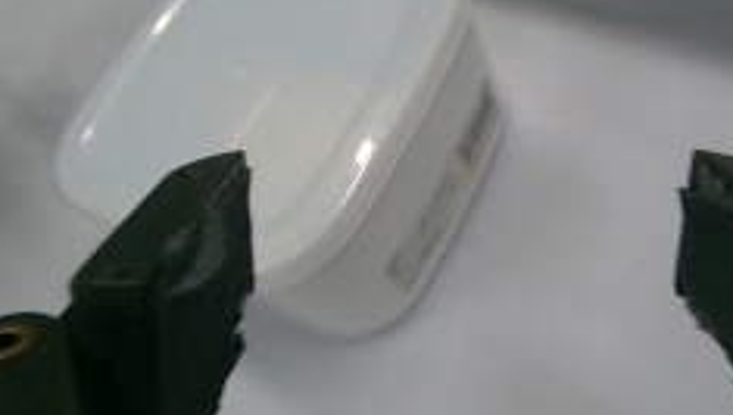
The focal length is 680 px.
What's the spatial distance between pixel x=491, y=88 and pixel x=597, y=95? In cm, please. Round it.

4 cm.

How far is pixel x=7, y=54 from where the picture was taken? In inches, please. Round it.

16 in.

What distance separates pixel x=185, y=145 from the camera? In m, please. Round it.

0.20 m.

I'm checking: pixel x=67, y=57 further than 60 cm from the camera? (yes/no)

No.

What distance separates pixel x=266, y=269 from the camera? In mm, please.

163 mm.

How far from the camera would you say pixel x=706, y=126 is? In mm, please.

200 mm.

